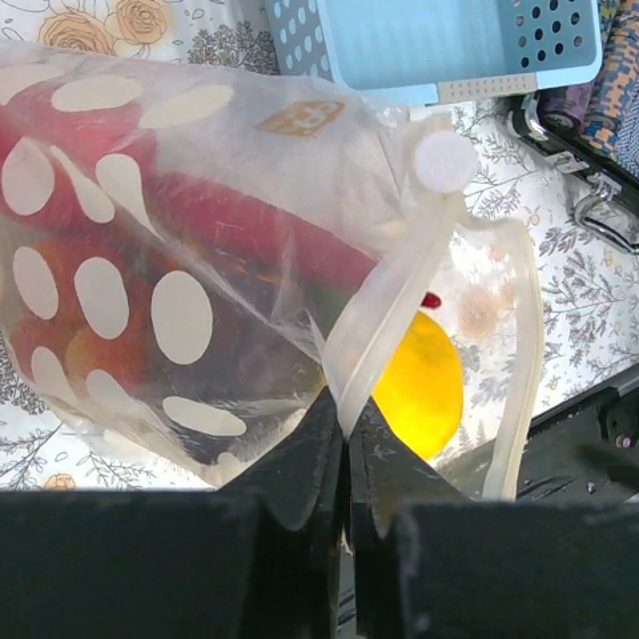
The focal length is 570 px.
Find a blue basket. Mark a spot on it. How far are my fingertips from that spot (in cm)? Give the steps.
Where the fingertips would meet: at (345, 397), depth ≈ 14.9 cm
Blue basket: at (420, 52), depth ≈ 41.3 cm
Ahead = object depth - fingertip depth = 41.3 - 14.9 = 26.4 cm
Right of the fingertips ≈ 5.0 cm
Down from the fingertips ≈ -21.6 cm
Straight-line distance = √(ahead² + right² + down²) = √(26.4² + 5.0² + (-21.6)²) = 34.5 cm
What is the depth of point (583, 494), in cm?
53.7
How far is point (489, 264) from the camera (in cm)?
46.3
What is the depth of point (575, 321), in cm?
51.9
